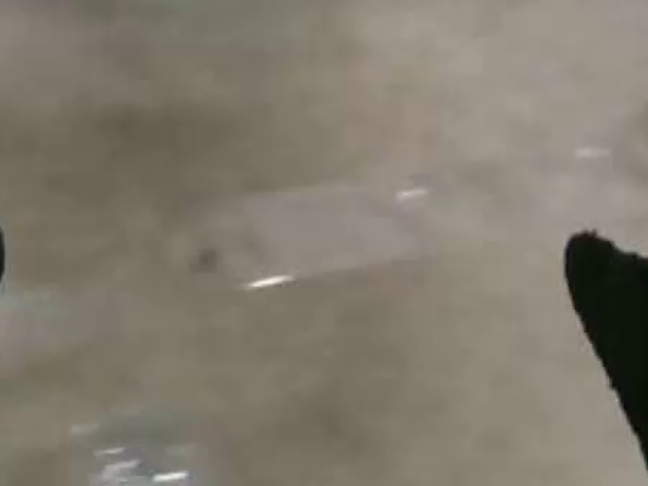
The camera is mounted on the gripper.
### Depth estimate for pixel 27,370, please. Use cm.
28.7 centimeters

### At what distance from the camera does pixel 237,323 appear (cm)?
33.6 centimeters

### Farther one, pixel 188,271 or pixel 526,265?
Pixel 526,265

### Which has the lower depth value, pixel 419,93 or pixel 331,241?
Pixel 331,241

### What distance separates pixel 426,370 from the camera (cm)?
35.7 centimeters

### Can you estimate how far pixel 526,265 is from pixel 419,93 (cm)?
11.6 centimeters

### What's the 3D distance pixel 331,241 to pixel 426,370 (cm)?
7.2 centimeters

